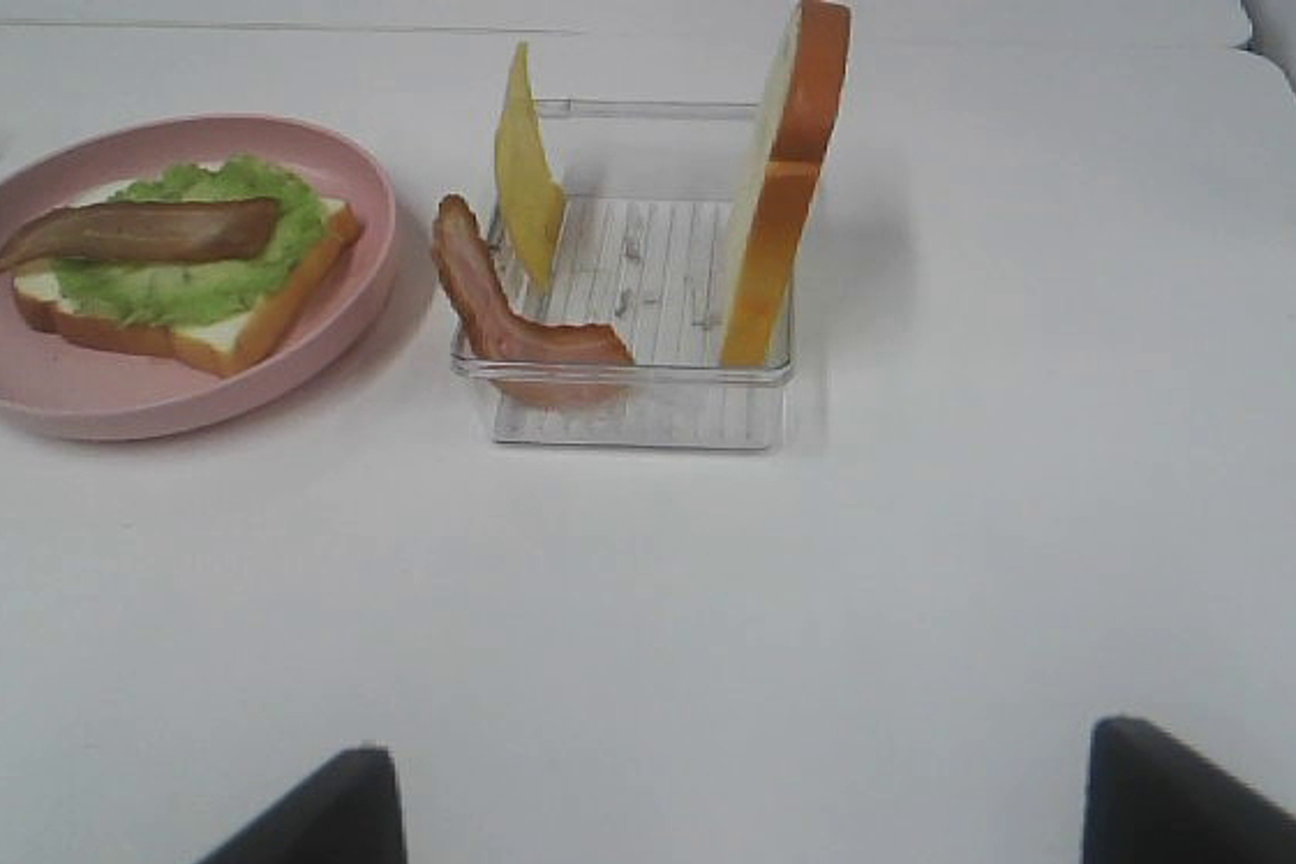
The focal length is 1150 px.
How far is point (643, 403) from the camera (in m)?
0.455
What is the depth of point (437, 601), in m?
0.423
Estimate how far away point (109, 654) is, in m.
0.409
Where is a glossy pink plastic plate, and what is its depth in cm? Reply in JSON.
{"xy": [51, 386], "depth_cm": 49.1}
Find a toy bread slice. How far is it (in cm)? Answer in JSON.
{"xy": [798, 109], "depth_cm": 41.0}
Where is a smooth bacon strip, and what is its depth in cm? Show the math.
Location: (114, 229)
Opposite edges: (8, 240), (273, 224)
Apparent span = √((273 - 8)² + (240 - 224)²) = 265 px
Actual span ≈ 12.0 cm
Distance from the camera = focal length · actual span / apparent span = 1150 · 12.0 / 265 = 52.1 cm
